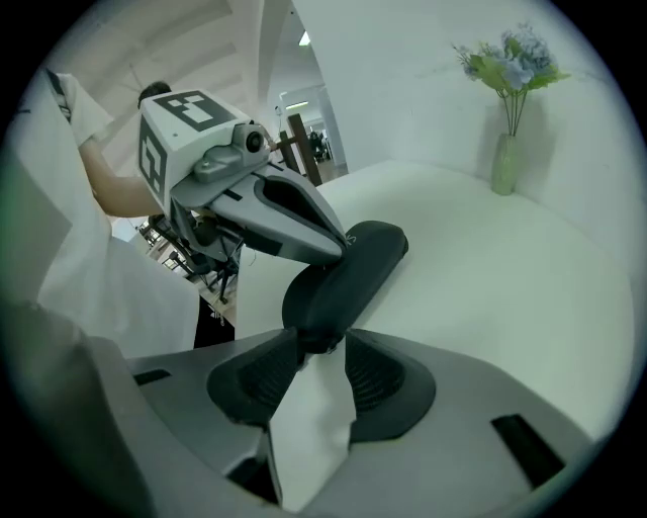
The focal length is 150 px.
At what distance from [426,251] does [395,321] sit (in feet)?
0.346

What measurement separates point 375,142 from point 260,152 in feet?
2.154

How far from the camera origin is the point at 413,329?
0.122m

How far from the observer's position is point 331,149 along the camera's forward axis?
3.951m

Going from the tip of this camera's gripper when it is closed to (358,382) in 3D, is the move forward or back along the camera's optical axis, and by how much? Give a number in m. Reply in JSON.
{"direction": "back", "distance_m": 0.045}

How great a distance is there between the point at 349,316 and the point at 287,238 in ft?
0.273

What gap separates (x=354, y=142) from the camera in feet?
2.271

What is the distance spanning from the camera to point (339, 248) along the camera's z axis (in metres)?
0.127

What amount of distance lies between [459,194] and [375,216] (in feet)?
0.634

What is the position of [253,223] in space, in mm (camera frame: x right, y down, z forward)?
(-52, -24, 107)

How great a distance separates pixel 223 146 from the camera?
0.105m

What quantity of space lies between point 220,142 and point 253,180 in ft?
0.159

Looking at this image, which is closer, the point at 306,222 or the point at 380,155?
the point at 306,222

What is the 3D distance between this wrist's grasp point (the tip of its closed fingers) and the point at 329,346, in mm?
30

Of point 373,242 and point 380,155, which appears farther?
point 380,155

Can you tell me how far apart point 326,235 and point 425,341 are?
0.130m

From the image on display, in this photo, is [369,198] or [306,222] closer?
[306,222]

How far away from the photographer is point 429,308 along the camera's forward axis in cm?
13.0

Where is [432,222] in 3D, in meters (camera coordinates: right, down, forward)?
(0.176, -0.054, 0.213)

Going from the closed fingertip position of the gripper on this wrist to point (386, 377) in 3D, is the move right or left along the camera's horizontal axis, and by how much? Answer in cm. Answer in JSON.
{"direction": "right", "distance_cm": 3.0}

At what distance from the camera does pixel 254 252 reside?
0.989ft

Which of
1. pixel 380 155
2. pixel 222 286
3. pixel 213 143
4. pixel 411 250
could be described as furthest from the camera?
pixel 222 286

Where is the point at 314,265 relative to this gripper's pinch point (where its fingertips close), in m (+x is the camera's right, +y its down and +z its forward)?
(-0.001, -0.044, 0.034)

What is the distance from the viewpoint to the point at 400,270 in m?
0.172

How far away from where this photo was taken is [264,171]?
13.0cm

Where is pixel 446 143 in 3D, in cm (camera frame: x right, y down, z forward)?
(34.4, -31.4, 29.8)

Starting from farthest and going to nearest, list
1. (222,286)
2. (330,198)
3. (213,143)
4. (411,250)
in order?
1. (222,286)
2. (330,198)
3. (411,250)
4. (213,143)
